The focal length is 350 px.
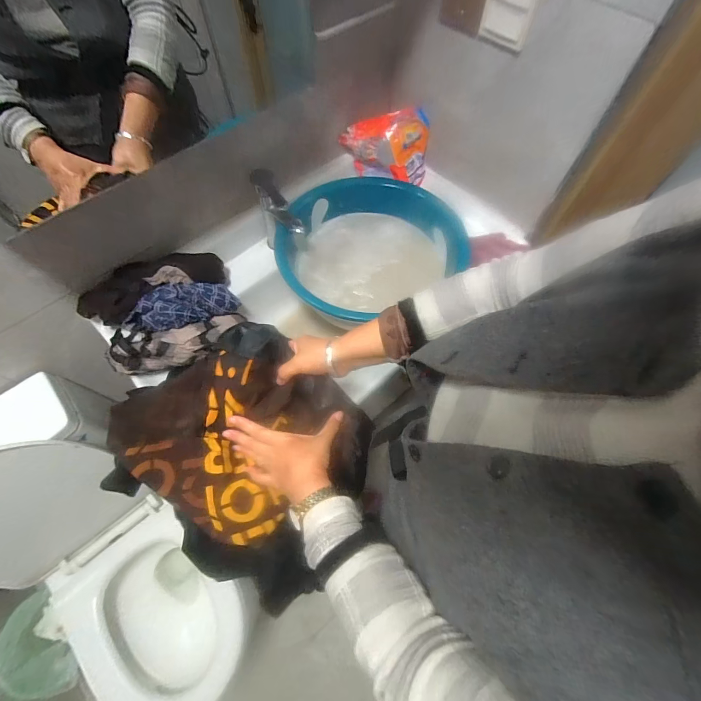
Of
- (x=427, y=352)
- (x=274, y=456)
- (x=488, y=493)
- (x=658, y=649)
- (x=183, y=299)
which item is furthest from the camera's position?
(x=183, y=299)

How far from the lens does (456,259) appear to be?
780mm

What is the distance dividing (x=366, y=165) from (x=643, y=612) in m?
0.900

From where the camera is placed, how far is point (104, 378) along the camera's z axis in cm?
83.0

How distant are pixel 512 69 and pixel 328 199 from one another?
0.404m

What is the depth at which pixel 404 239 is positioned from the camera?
0.821 m

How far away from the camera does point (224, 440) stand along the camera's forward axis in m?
0.554

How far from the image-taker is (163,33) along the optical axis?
2.255 ft

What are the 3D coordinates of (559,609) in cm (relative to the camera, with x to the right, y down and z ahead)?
(10.1, 12.5, 17.1)

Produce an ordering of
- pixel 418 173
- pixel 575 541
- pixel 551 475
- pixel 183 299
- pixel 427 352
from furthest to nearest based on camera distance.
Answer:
pixel 418 173, pixel 183 299, pixel 427 352, pixel 551 475, pixel 575 541

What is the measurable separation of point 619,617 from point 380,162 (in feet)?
2.938

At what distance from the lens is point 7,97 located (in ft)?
2.388

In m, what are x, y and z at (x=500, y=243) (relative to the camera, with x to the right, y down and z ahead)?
(0.348, -0.247, 0.816)

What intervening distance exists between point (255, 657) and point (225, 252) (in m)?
1.241

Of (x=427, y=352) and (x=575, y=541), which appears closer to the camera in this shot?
(x=575, y=541)

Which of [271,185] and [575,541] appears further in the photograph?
[271,185]

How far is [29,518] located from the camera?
0.725 metres

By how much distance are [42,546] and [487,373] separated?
1.037 m

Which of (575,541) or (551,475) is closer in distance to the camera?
(575,541)

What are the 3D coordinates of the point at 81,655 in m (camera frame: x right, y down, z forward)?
(-0.582, 0.661, 0.764)

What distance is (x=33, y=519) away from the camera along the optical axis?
0.731 metres

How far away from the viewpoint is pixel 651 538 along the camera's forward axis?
146 mm

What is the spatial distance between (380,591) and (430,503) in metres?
0.138
